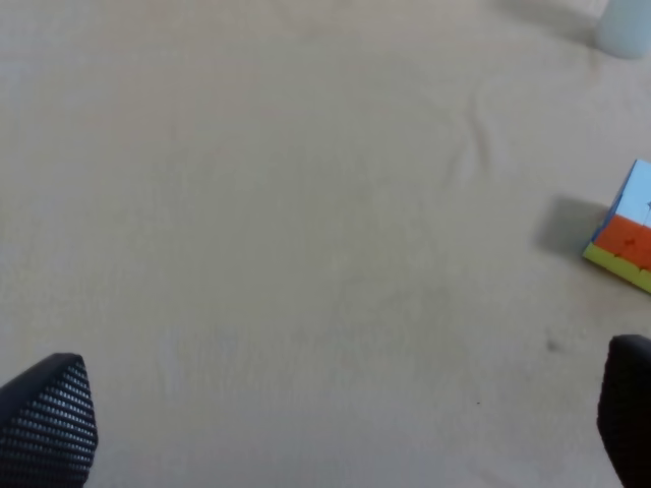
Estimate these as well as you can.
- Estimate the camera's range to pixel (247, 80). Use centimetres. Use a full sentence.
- The distance between the lens and pixel (247, 80) is 53.1 centimetres.
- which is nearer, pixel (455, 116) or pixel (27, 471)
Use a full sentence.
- Between pixel (455, 116) and pixel (27, 471), the one more in the foreground is pixel (27, 471).
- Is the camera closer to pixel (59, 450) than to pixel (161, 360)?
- yes
